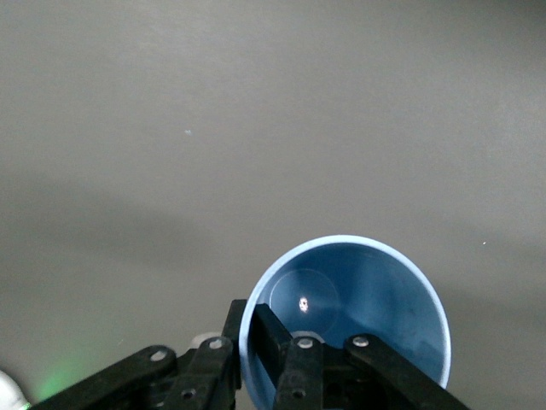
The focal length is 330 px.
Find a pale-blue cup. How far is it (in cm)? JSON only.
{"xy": [338, 286], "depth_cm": 20.1}
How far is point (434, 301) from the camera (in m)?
0.15
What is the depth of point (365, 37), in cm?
42.2
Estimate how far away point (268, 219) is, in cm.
47.1
